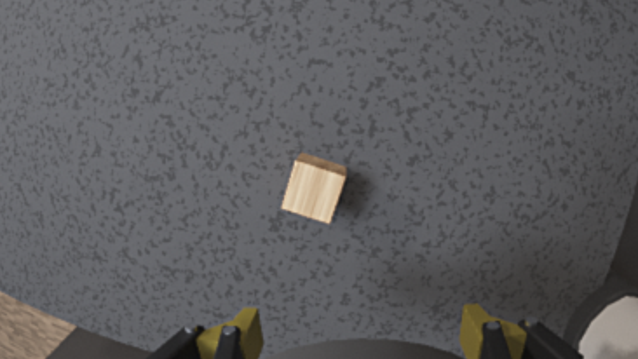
From this vantage point, how far off is the cube at x=314, y=187?
(A) 11 in (B) 5 in (C) 8 in (D) 16 in
Answer:
(C)
How much distance lies between the surface at x=480, y=162 and the cube at x=314, y=187, point to point?
(A) 7 in (B) 3 in (C) 12 in (D) 4 in
Answer:
(D)
Straight-line distance, the surface at x=328, y=220 to the surface at x=445, y=27?
(A) 1 in (B) 3 in (C) 2 in (D) 5 in
Answer:
(D)
Which is closer to where the photo was taken from, the surface at x=379, y=286 or the surface at x=328, y=220?
(A) the surface at x=379, y=286 (B) the surface at x=328, y=220
Answer:
(B)
How far away does the surface at x=480, y=162 sit from the point where this was shot?
(A) 3 in (B) 9 in (C) 2 in (D) 5 in
Answer:
(B)
please estimate depth for the surface at x=138, y=229
(A) 10 in (B) 19 in
Answer:
(A)
Depth to the surface at x=445, y=27, please.
(A) 8 in (B) 13 in
Answer:
(A)
